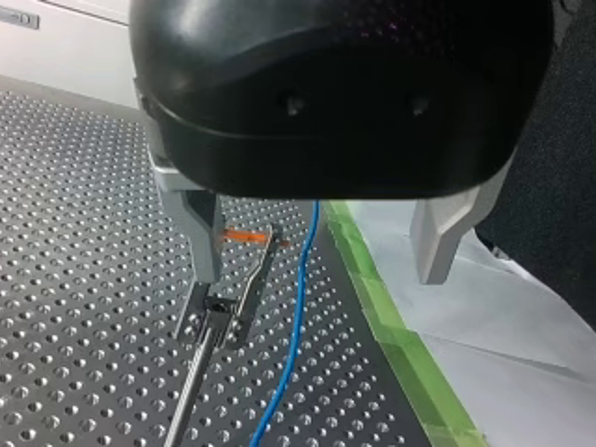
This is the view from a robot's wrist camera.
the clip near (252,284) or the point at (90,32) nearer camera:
clip near (252,284)
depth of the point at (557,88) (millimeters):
854
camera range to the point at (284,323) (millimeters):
473
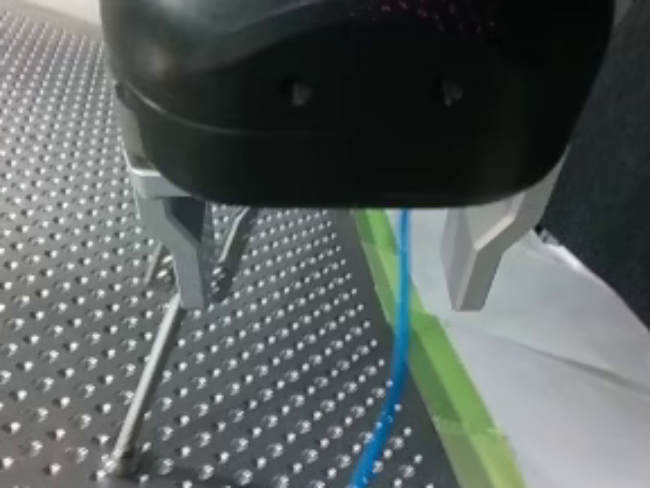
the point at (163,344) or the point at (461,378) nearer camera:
point at (163,344)
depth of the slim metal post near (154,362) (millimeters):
280
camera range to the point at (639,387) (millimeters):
606
